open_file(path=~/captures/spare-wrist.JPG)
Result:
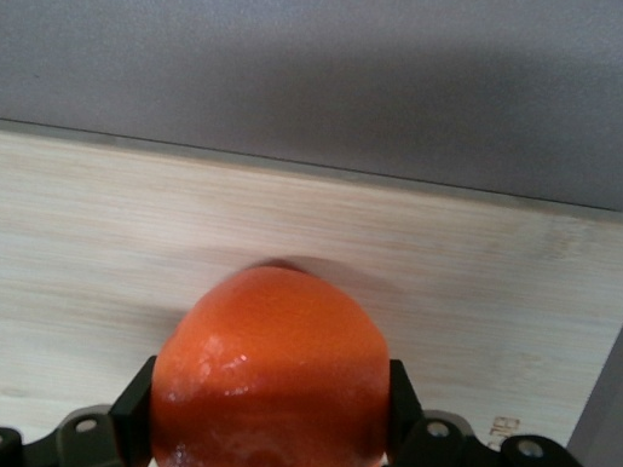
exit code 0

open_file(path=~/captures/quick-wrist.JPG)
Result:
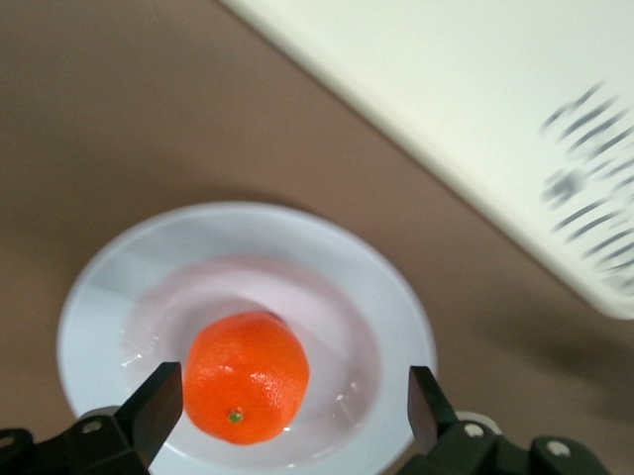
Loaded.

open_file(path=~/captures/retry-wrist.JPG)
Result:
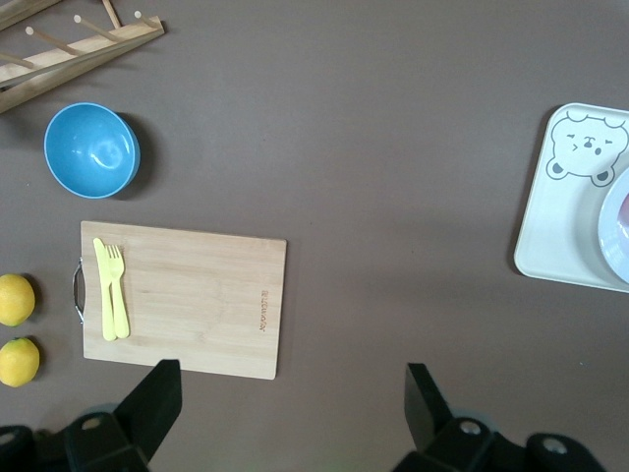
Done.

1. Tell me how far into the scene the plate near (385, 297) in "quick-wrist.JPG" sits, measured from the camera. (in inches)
roughly 8.4 inches
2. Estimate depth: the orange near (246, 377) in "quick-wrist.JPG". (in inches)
roughly 7.6 inches
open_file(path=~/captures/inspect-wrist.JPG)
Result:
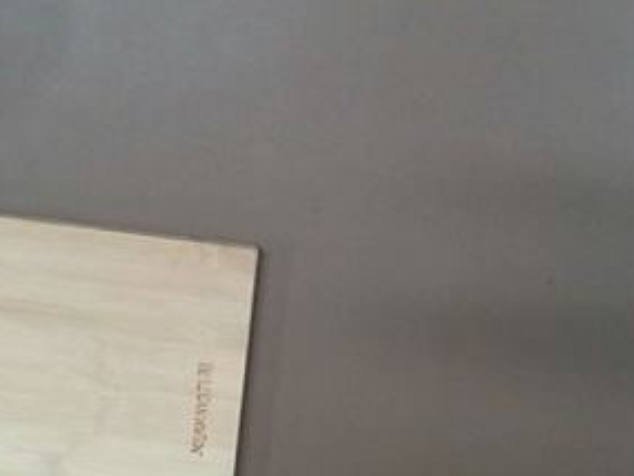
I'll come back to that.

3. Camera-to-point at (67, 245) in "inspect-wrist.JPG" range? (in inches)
roughly 23.0 inches
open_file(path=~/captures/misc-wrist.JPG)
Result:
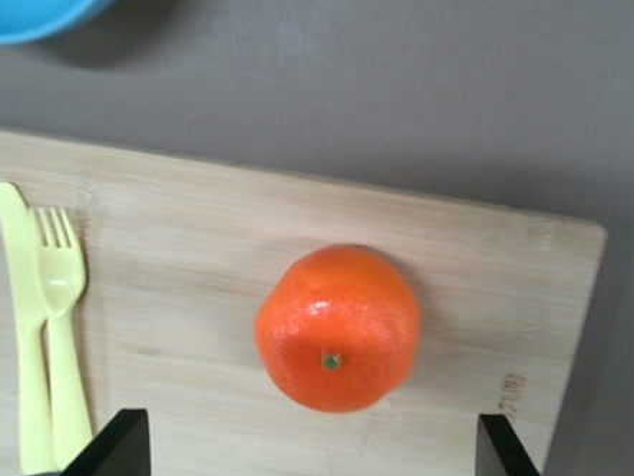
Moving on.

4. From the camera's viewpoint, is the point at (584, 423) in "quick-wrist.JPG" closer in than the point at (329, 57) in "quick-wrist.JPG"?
no
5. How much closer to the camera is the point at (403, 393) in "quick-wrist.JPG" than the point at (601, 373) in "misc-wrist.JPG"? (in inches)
2.5 inches
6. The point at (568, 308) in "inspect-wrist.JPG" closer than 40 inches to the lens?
yes
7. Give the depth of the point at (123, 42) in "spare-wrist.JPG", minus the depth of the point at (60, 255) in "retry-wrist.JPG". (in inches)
-18.9 inches
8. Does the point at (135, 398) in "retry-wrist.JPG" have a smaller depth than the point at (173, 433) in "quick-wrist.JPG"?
yes
